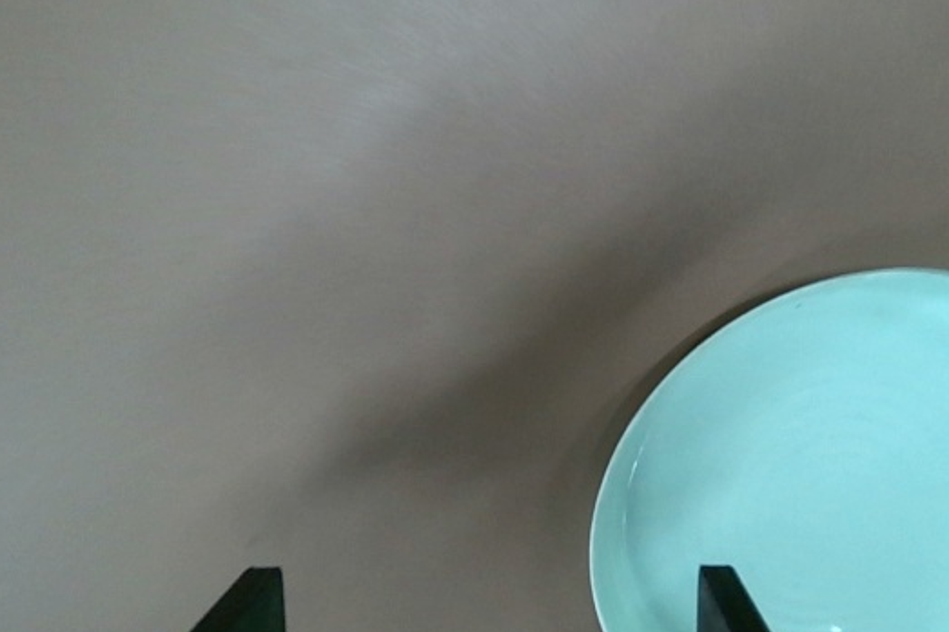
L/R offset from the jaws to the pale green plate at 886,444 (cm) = 13.6 to the right
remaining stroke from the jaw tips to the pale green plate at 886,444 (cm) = 8.7
